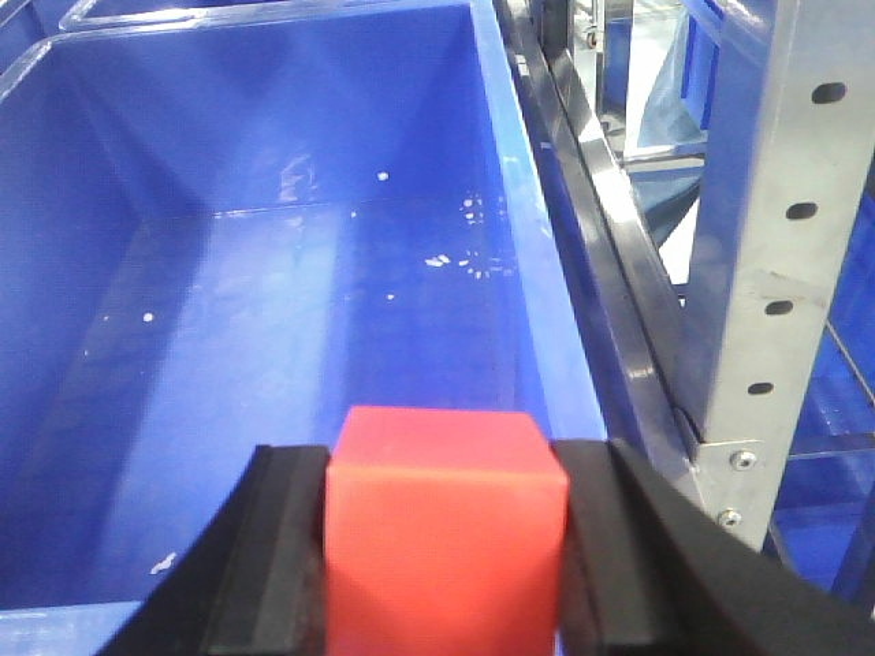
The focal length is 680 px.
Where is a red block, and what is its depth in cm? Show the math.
Position in the image: (445, 502)
Opposite edges: (326, 531), (563, 531)
Size in the image = 563 − 326 = 237 px
True size ≈ 3.3 cm
Distance from the camera = focal length × true size ÷ size in the image = 680 × 3.3 ÷ 237 = 9.5 cm
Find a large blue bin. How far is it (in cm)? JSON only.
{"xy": [275, 224], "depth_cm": 59.7}
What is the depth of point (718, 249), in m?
0.308
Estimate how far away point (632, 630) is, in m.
0.084
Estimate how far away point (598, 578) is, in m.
0.092
